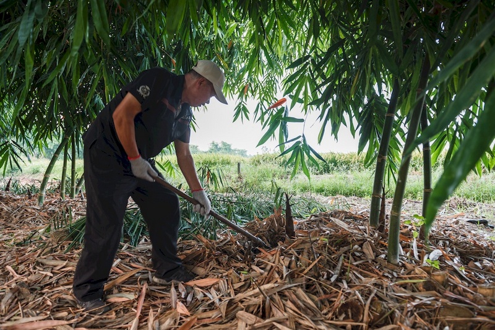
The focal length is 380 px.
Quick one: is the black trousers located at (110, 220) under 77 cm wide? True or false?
True.

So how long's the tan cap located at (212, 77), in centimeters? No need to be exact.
Approximately 26 cm.

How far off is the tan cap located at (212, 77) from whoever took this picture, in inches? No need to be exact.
Approximately 76 in.

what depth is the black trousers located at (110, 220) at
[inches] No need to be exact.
Approximately 71 in.

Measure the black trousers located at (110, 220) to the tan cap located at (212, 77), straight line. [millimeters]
Approximately 852 mm.

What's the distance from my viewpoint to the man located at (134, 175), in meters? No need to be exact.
Approximately 1.89 m.

